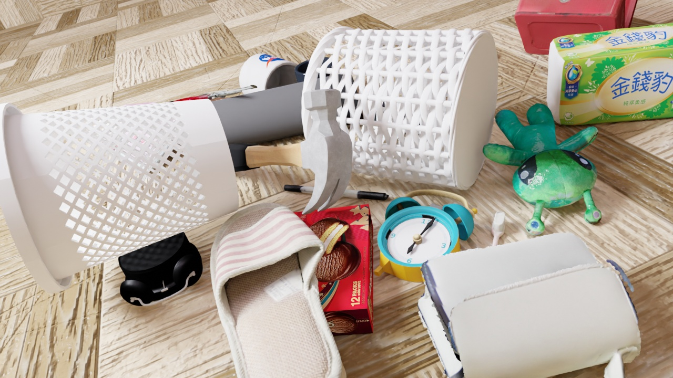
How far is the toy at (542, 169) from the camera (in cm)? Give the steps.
Edges: (540, 103), (540, 235)
True size parallel to the image plane ≈ 15.4 cm
Apparent size = 235 - 103 = 132 px
Focal length ≈ 480 px
Depth = focal length · true size / apparent size = 480 · 15.4 / 132 = 56.0 cm
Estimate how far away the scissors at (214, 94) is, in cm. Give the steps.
Edges: (171, 101), (256, 86)
True size parallel to the image plane ≈ 14.7 cm
Apparent size = √((256 - 171)² + (101 - 86)²) = 86 px
Depth = focal length · true size / apparent size = 480 · 14.7 / 86 = 82.0 cm
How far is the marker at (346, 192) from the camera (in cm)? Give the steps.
Edges: (283, 188), (389, 197)
True size parallel to the image plane ≈ 14.0 cm
Apparent size = √((389 - 283)² + (197 - 188)²) = 106 px
Depth = focal length · true size / apparent size = 480 · 14.0 / 106 = 63.4 cm
